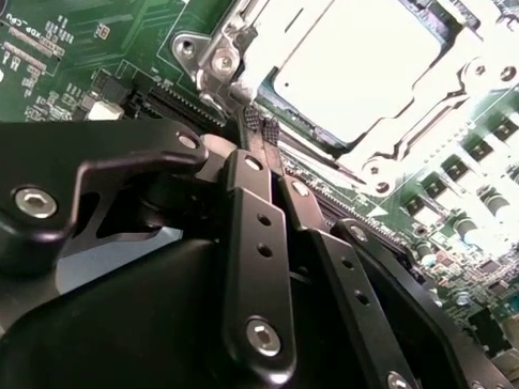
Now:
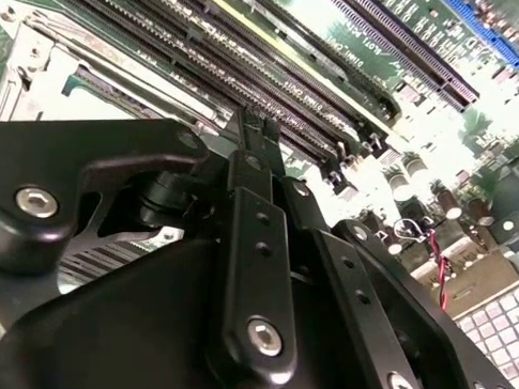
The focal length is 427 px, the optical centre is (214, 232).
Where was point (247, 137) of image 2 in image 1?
moved
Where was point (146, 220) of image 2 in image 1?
moved
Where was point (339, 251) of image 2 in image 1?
on the gripper
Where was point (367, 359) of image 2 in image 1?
on the gripper
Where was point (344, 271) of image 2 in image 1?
on the gripper
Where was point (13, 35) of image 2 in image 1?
out of view
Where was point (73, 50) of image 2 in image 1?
out of view
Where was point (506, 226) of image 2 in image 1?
out of view
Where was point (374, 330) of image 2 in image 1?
on the gripper
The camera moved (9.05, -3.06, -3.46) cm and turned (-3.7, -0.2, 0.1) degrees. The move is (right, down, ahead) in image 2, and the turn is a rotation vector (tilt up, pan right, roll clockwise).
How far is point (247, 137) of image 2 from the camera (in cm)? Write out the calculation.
Same point in image 1: it moved, so can't triangulate
Depth ≈ 14.4 cm
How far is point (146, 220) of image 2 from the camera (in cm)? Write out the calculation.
Same point in image 1: it moved, so can't triangulate
Depth ≈ 11.6 cm
